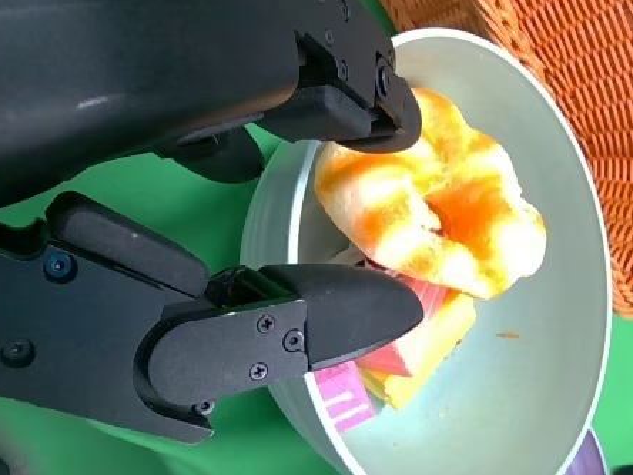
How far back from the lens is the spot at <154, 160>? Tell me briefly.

Depth: 0.252 meters.

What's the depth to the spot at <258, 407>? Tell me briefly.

Close to 0.270 meters.

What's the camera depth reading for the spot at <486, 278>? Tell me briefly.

0.233 meters.

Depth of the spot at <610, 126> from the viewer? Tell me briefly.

Close to 0.427 meters.

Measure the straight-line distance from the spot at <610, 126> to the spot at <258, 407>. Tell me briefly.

Just about 0.342 meters.

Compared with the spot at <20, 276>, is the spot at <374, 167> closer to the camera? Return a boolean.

False

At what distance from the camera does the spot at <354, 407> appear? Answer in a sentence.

It's 0.217 meters away.

